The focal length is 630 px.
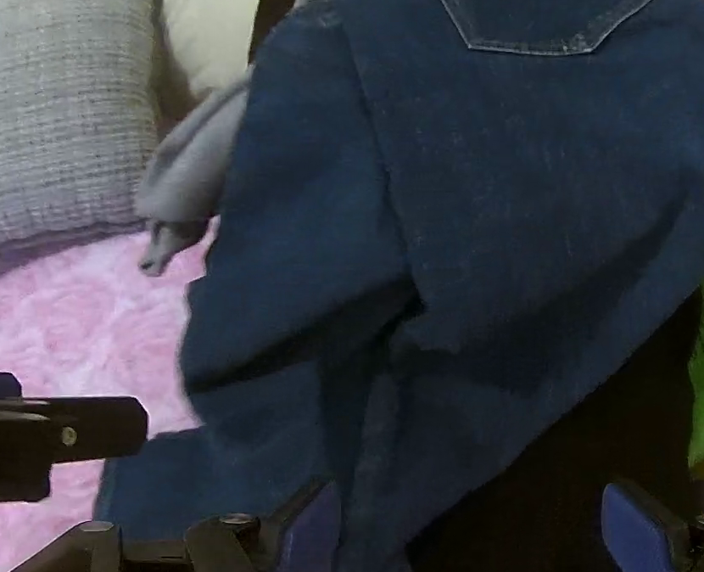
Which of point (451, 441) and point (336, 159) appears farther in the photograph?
point (336, 159)

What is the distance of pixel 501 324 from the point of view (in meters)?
0.27

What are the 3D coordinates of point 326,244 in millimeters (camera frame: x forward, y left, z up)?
(307, 12, 20)

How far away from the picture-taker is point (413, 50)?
1.149ft

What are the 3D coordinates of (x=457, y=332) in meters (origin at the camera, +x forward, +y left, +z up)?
(0.278, -0.046, -0.020)

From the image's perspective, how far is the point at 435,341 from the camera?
28.0cm

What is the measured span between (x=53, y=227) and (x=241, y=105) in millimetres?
384

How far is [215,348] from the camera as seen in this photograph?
289 mm

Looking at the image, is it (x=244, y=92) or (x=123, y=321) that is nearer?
(x=244, y=92)

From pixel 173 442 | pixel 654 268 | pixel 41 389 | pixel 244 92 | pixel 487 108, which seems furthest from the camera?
pixel 41 389

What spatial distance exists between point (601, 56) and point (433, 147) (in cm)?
10.9

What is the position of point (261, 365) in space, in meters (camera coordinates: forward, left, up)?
(0.290, 0.042, -0.035)

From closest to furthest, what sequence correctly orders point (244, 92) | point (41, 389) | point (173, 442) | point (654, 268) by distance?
point (654, 268)
point (244, 92)
point (173, 442)
point (41, 389)

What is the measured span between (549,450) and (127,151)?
0.57 m

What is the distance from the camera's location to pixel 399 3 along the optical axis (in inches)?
14.41

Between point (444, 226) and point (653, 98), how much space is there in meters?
0.13

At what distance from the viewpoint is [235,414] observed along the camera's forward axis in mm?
292

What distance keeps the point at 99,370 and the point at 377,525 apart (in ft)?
1.50

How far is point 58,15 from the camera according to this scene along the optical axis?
2.199 ft

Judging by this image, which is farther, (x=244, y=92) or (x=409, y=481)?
(x=244, y=92)

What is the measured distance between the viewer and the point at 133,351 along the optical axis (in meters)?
0.64

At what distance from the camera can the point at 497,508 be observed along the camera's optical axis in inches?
12.03

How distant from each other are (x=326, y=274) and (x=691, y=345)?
19.8 cm
